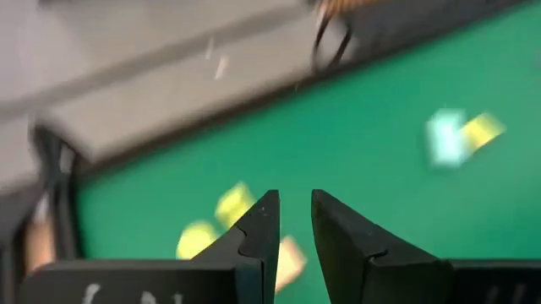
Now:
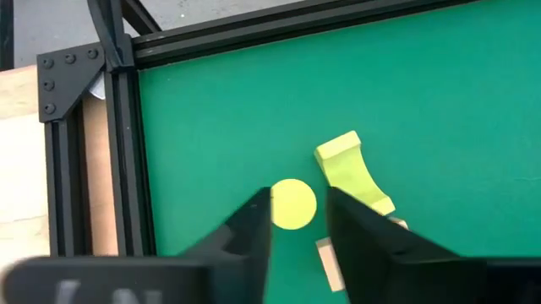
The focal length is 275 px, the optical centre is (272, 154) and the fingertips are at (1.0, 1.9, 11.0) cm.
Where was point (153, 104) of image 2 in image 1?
[90, 209]
